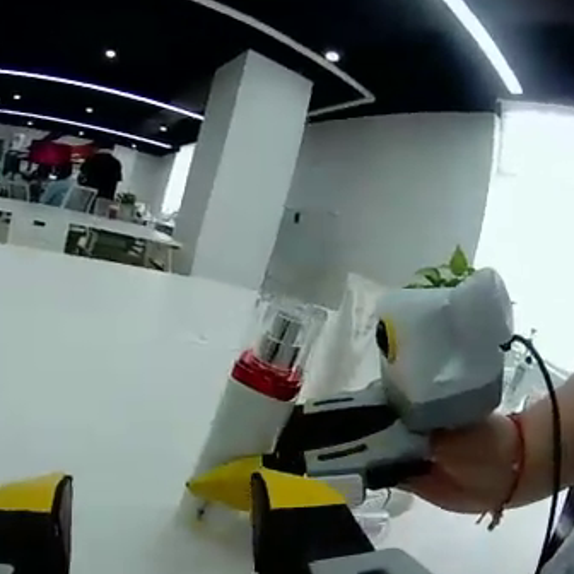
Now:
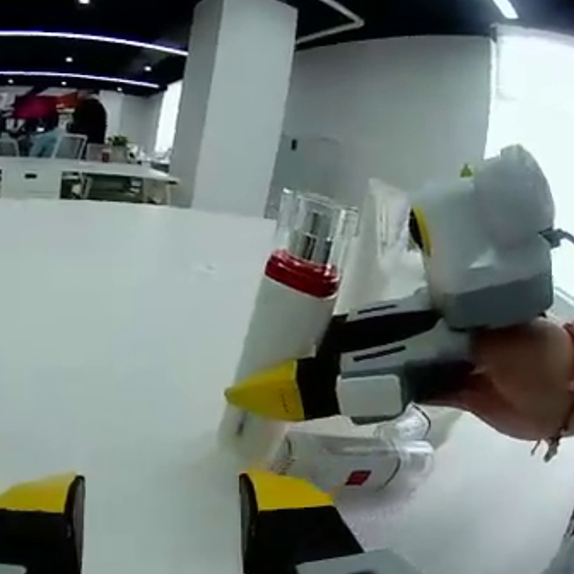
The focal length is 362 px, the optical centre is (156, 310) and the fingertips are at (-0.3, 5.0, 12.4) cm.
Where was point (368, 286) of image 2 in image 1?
[338, 372]
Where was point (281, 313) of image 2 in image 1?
[243, 413]
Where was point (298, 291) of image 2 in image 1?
[260, 393]
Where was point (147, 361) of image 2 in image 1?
[136, 422]
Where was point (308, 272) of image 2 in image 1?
[272, 376]
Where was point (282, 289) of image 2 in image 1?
[246, 391]
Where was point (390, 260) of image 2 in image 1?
[362, 345]
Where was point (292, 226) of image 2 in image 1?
[263, 329]
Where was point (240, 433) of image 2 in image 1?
[200, 517]
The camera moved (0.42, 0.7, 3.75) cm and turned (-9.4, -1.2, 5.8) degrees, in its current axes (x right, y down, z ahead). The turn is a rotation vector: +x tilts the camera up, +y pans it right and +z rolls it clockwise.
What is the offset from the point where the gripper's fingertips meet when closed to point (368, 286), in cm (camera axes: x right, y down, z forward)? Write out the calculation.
Match in image 1: (338, 372)
Lens distortion: too large to triangulate
Depth ~ 24.2 cm
Right of the camera ~ 16.2 cm
Down from the camera ~ -1.8 cm
From the fingertips = (right, down, depth) - fingertips = (16.2, -1.8, 24.2) - (-0.3, 5.0, 12.4) = (16.5, -6.8, 11.8) cm
Would closing now pinch that exact spot? no
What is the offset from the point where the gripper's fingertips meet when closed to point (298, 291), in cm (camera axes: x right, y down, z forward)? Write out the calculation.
Match in image 1: (260, 393)
Lens distortion: too large to triangulate
Depth ~ 17.2 cm
Right of the camera ~ 7.2 cm
Down from the camera ~ -0.9 cm
From the fingertips = (right, down, depth) - fingertips = (7.2, -0.9, 17.2) - (-0.3, 5.0, 12.4) = (7.5, -5.9, 4.8) cm
Would closing now pinch that exact spot? no
